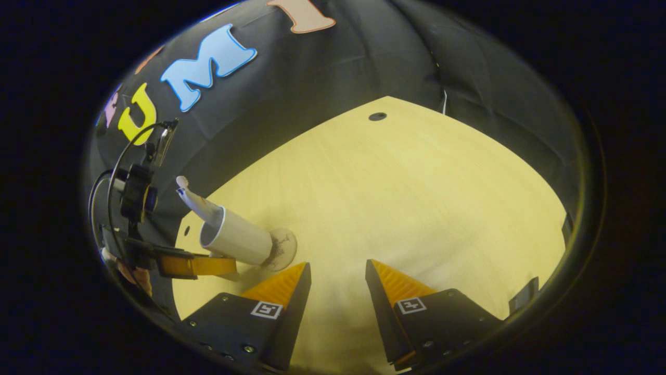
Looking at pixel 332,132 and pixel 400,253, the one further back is pixel 332,132.
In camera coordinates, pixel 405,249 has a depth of 0.178 m.
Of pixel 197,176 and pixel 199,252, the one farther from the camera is pixel 197,176.
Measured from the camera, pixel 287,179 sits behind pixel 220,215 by 0.197 m.
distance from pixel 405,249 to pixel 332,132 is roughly 0.407 m
